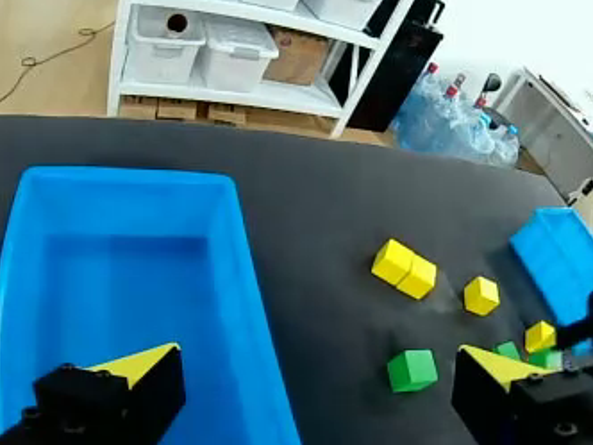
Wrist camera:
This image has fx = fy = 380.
Which one is more in the foreground, the point at x=150, y=336 or the point at x=495, y=54? Reply in plain English. Answer: It looks like the point at x=150, y=336 is nearer.
The point at x=129, y=263 or the point at x=497, y=140: which one is farther away from the camera? Reply in plain English. Answer: The point at x=497, y=140 is the more distant one.
Work out how much farther the point at x=484, y=72 lies from the camera than the point at x=268, y=20 does. Reply in plain English. Answer: Just about 97 cm.
From this vantage point, how far off is the point at x=345, y=424? Reply in plain English. Answer: Somewhere near 27 cm.
Based on this photo, what's the distance between the point at x=150, y=336 and the point at x=497, y=140? Reply in plain English. Answer: Around 201 cm.
